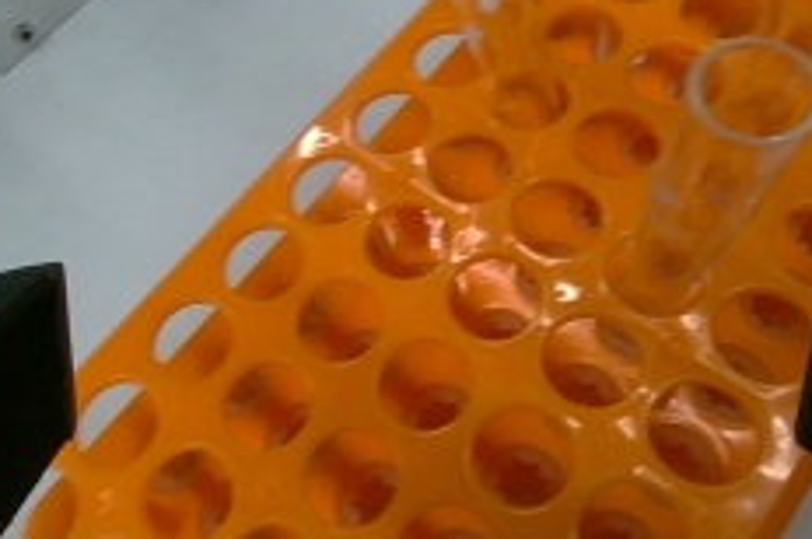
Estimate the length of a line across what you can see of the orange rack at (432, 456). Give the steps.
Actual size ≈ 12.1 cm
Edge pixels: (277, 162), (803, 489)
Size in pixels = √((803 − 277)² + (489 − 162)²) = 619 px
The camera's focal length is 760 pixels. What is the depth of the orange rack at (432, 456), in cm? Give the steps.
Depth = focal length × actual size / size in pixels = 760 × 12.1 / 619 = 14.9 cm
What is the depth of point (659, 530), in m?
0.127
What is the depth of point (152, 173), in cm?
24.5
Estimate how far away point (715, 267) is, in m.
0.134
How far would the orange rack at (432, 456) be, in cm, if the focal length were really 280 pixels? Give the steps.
Depth = focal length × actual size / size in pixels = 280 × 12.1 / 619 = 5.5 cm
